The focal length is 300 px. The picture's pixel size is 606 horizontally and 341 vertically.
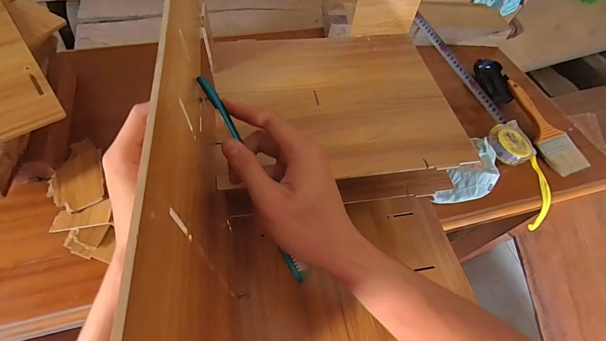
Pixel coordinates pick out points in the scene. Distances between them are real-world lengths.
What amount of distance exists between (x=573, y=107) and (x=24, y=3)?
1.46 meters

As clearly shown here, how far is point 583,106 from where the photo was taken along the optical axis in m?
1.05

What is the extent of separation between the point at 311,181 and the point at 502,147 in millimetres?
403

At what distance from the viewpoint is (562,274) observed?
73.7 cm

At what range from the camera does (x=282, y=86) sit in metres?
0.37

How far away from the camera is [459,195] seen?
439mm

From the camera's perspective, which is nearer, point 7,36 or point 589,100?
point 7,36

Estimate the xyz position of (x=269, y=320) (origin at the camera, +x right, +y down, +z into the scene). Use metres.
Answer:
(-0.037, 0.168, 0.341)

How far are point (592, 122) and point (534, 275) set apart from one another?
0.46m

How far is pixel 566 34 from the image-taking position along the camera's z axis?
1.07 metres

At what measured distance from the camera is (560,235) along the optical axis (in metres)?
0.76

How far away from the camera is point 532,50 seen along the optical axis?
103.6 cm

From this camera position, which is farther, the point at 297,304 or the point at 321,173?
the point at 297,304

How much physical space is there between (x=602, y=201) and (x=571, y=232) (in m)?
0.12

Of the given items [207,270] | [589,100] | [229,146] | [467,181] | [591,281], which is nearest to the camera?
[207,270]

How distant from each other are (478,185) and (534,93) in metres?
0.34

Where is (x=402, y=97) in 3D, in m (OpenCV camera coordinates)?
(0.122, -0.090, 0.372)

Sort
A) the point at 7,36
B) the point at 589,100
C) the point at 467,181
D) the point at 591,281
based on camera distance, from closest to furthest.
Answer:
the point at 7,36
the point at 467,181
the point at 591,281
the point at 589,100

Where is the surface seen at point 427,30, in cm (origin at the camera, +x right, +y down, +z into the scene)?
(24.7, -27.9, 60.6)

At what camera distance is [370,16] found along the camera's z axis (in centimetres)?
41.4

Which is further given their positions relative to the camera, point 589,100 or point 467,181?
point 589,100

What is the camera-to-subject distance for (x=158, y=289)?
0.409 ft

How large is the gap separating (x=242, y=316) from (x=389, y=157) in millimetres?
239
